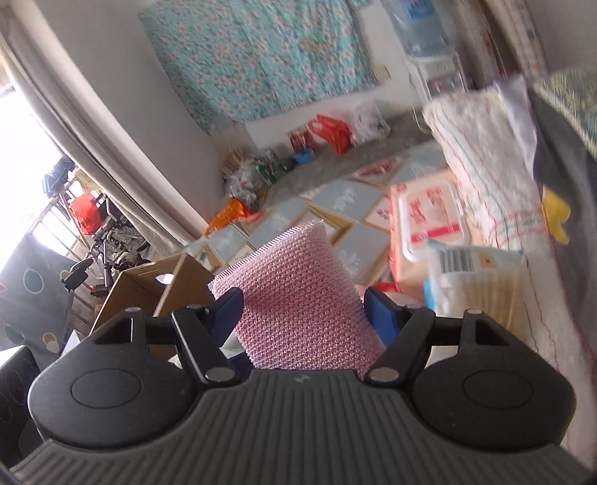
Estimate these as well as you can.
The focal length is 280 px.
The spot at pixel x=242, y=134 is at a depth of 183.3 centimeters.
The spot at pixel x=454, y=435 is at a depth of 3.8 centimeters.
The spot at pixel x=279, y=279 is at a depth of 13.3 centimeters.
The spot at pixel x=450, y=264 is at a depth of 20.1 centimeters.
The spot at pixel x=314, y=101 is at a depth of 161.5 centimeters.
